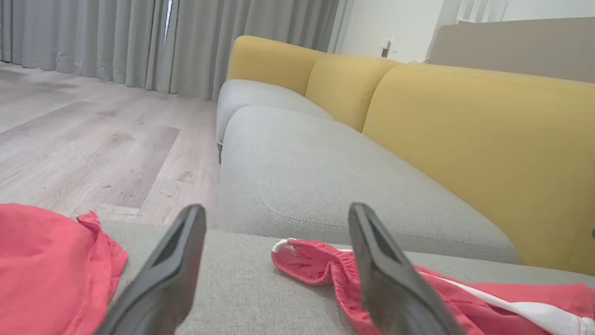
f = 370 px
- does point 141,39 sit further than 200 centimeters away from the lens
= Yes
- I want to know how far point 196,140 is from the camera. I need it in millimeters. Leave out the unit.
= 2082
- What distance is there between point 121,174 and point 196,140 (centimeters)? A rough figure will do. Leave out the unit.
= 72
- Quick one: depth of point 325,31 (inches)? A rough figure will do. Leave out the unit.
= 141
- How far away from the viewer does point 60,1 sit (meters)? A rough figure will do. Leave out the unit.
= 3.04
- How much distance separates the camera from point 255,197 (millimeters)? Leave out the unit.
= 684
